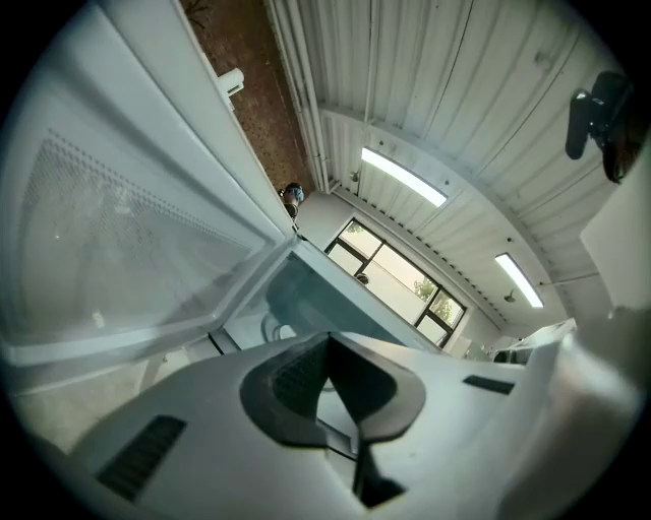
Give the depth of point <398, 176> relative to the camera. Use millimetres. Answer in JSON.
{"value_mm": 1483}
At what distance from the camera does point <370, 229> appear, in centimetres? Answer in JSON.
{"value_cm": 312.7}
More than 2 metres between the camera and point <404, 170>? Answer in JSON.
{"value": false}
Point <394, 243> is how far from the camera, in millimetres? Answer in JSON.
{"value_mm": 2908}
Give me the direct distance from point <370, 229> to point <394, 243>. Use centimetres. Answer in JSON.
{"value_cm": 57.0}
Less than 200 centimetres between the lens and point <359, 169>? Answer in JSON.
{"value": false}
